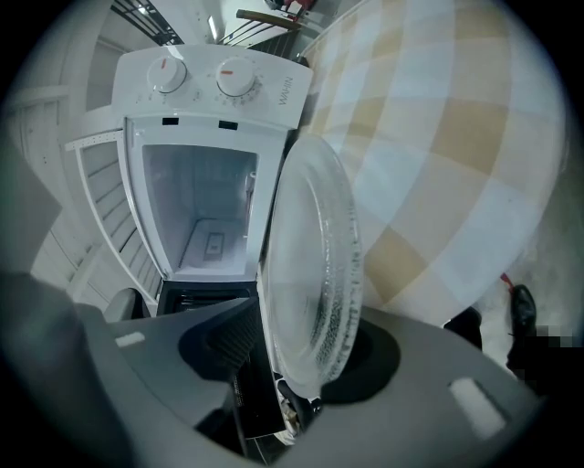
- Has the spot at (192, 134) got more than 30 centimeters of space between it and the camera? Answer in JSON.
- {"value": false}
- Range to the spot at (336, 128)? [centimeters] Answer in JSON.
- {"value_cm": 10.8}
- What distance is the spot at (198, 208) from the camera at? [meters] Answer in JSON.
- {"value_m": 0.427}
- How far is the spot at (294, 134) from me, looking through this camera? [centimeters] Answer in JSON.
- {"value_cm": 19.6}
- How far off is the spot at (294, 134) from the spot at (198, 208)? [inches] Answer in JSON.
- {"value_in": 16.0}
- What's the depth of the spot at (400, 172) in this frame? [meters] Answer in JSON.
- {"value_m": 0.060}
